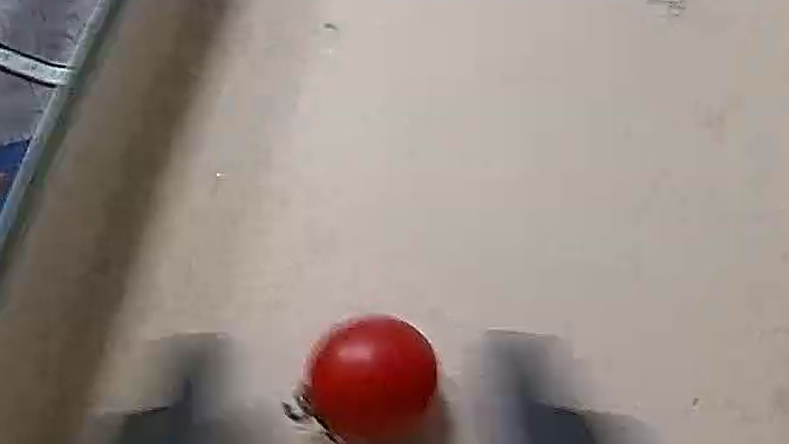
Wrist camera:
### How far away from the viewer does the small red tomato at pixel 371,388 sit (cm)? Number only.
11.2

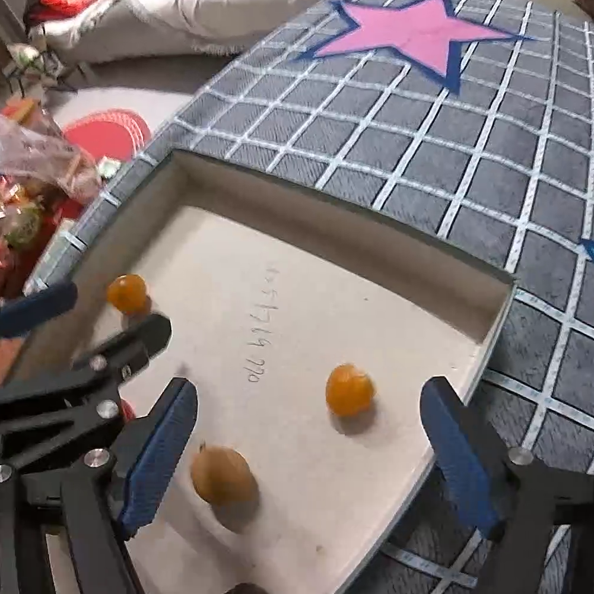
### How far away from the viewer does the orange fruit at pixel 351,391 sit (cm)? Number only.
14.0

